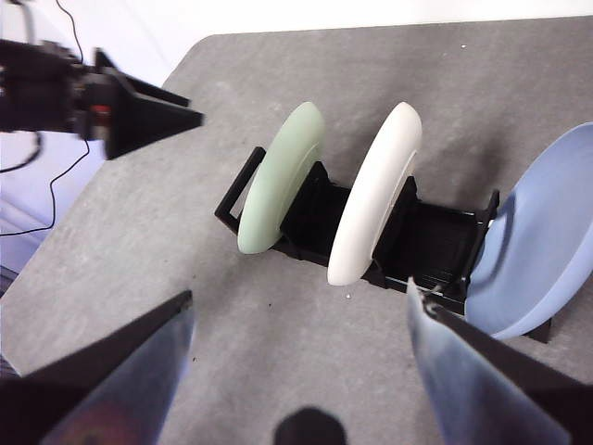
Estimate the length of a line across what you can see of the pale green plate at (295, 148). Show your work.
Physical size ≈ 17.8 cm
Opposite edges: (244, 252), (316, 107)
Apparent size = √((316 - 244)² + (252 - 107)²) = 162 px
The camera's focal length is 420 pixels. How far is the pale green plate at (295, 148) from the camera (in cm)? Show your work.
Distance = focal length × physical size / apparent size = 420 × 17.8 / 162 = 46.1 cm
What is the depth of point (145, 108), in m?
0.333
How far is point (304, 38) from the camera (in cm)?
82.5
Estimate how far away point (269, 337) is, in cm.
51.5
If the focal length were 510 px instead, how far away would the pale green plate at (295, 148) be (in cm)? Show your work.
Distance = focal length × physical size / apparent size = 510 × 17.8 / 162 = 56.0 cm
